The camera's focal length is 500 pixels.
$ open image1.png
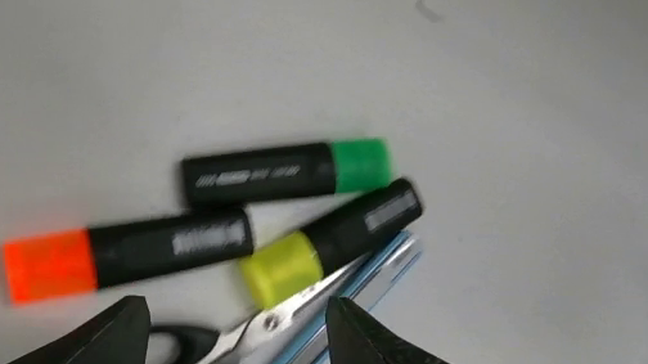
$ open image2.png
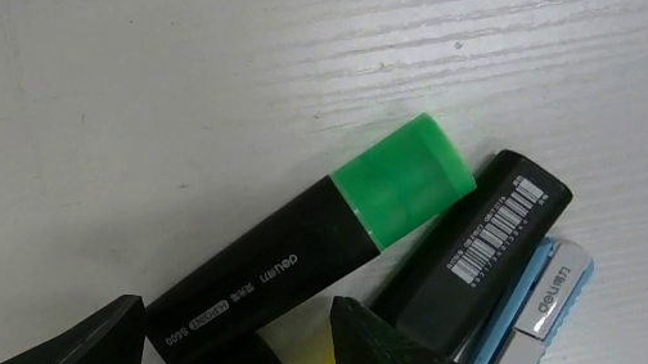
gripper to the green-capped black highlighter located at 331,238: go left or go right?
I'd say right.
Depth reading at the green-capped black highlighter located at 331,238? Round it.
It's roughly 0.14m from the lens.
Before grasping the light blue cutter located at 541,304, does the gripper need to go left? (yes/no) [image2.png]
no
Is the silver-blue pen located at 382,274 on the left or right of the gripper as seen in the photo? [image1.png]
Right!
